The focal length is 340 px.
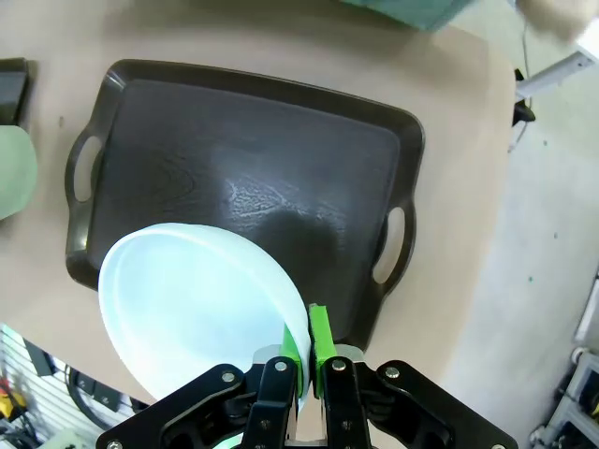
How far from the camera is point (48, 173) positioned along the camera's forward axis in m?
0.38

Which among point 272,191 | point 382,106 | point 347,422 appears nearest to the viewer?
point 347,422

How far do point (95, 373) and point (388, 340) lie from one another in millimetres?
415

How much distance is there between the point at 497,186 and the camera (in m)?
0.36

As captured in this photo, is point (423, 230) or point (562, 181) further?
point (562, 181)

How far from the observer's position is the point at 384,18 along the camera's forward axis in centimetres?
34.7

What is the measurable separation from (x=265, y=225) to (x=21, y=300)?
16.77 inches

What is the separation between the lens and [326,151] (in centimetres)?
36.1

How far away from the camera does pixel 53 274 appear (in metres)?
0.39

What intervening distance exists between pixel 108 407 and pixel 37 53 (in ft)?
2.20

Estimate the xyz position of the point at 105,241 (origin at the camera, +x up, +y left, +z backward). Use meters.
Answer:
(-0.012, 0.252, -0.381)

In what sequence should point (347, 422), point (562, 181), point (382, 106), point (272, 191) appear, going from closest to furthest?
1. point (347, 422)
2. point (382, 106)
3. point (272, 191)
4. point (562, 181)

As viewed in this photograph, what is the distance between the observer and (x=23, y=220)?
389 mm

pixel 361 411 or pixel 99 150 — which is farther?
pixel 99 150

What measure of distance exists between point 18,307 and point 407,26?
700 mm

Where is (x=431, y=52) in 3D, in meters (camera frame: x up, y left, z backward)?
(0.215, -0.153, -0.349)

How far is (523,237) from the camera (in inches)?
48.57

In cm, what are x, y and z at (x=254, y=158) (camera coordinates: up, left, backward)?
(8.1, 5.5, -36.4)

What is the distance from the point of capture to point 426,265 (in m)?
0.37

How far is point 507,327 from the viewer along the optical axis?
1.27 metres

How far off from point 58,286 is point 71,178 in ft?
0.54

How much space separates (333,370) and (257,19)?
0.40m

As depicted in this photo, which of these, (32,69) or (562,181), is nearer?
(32,69)
